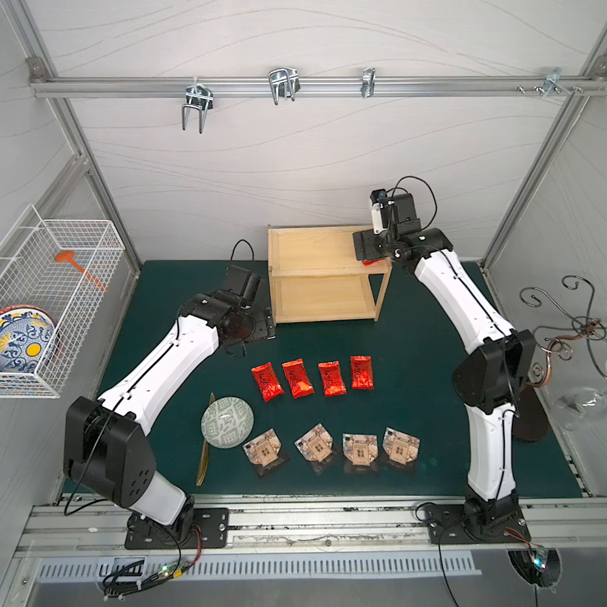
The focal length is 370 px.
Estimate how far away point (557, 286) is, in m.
0.748
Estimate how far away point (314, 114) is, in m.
0.893
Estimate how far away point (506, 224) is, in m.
1.126
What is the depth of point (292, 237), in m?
1.015
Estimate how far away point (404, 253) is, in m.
0.652
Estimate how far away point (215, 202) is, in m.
1.082
